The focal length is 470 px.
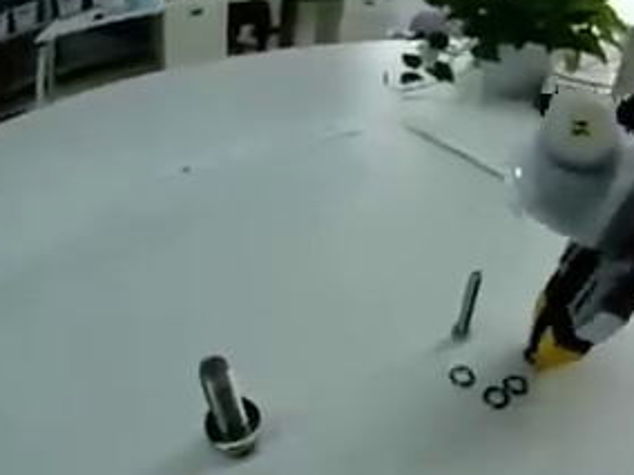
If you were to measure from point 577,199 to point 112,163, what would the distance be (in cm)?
60.2

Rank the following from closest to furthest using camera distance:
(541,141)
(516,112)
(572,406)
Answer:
(541,141) → (572,406) → (516,112)

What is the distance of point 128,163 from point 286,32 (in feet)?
11.106

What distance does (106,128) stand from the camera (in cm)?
75.2

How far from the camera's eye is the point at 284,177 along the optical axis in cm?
56.4

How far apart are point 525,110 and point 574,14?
0.232 m

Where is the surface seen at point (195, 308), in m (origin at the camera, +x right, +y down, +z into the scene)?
(-0.102, 0.055, 0.380)

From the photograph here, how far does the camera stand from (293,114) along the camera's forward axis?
747 millimetres

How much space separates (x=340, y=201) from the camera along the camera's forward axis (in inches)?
20.25

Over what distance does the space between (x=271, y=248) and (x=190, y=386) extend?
0.542ft

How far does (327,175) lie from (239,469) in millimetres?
377

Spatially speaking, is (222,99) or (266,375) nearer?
(266,375)

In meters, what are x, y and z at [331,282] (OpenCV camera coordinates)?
(0.012, 0.038, 0.402)

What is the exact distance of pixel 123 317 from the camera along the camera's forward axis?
37.5cm

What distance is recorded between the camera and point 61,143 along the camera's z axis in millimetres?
716

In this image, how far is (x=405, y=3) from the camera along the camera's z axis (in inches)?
139.44

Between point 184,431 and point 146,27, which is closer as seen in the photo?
point 184,431

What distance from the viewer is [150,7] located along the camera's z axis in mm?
2614

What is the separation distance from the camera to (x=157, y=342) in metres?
0.351

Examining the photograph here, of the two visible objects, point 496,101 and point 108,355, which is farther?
point 496,101

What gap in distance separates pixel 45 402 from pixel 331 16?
10.790ft

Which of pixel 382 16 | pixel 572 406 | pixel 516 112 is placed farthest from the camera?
pixel 382 16

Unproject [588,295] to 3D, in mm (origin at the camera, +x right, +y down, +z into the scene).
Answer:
(161, 32, 248)
